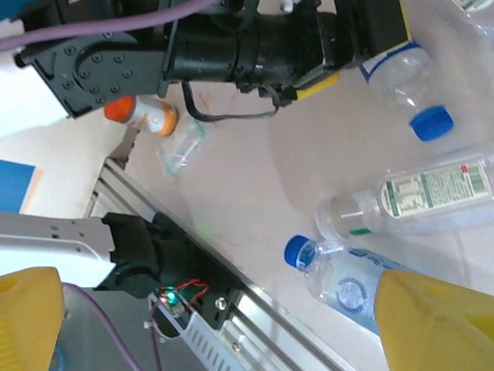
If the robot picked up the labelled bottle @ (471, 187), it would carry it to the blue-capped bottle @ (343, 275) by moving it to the left in the frame.
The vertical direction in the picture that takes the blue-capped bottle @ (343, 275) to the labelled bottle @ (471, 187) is up.
